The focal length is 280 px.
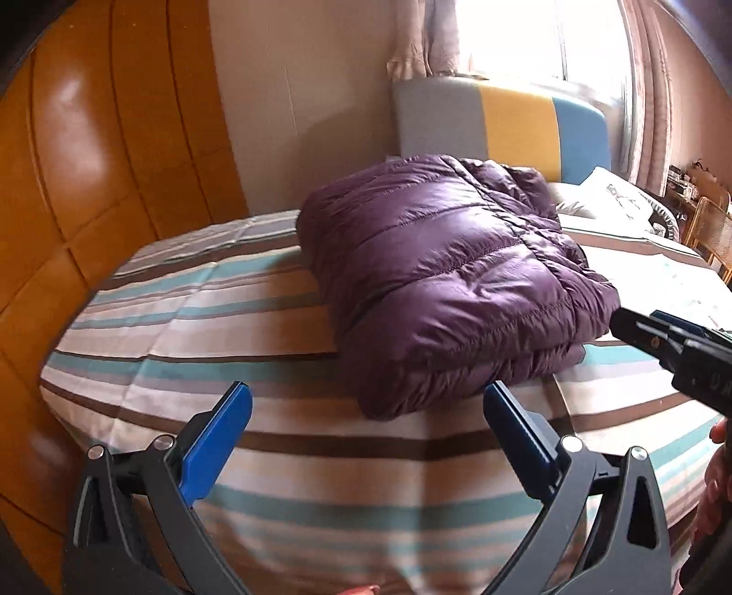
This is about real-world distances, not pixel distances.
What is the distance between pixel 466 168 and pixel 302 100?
127.7 centimetres

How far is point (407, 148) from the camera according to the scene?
98.1cm

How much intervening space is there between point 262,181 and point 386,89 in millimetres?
848

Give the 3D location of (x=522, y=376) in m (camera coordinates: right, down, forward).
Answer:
(0.124, 0.055, 0.190)

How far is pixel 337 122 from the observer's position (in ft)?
3.92

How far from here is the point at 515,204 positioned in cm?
25.3

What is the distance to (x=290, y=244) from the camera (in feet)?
1.45

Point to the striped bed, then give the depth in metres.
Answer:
(192, 320), 0.334 metres

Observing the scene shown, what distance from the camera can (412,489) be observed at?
0.16 m

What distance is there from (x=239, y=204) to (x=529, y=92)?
62.97 inches

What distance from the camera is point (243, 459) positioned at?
18.2cm

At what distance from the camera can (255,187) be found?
1446 millimetres

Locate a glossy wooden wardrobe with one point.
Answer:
(92, 160)

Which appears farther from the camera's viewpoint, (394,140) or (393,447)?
(394,140)

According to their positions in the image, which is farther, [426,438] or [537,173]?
[537,173]

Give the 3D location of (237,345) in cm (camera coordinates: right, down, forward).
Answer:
(-13.8, 4.4, 28.6)

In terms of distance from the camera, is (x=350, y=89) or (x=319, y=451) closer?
(x=319, y=451)

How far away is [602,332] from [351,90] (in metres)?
1.42

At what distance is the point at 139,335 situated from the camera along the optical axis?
1.070 ft
